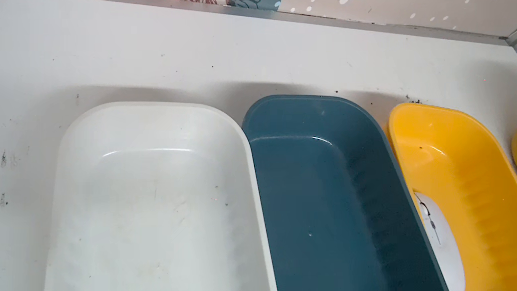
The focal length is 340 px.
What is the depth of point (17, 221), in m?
0.293
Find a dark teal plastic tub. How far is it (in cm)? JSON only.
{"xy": [343, 224], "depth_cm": 37.3}
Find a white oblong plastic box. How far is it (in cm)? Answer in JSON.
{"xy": [159, 243], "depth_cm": 31.2}
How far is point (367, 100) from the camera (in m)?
0.492
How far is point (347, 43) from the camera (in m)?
0.544
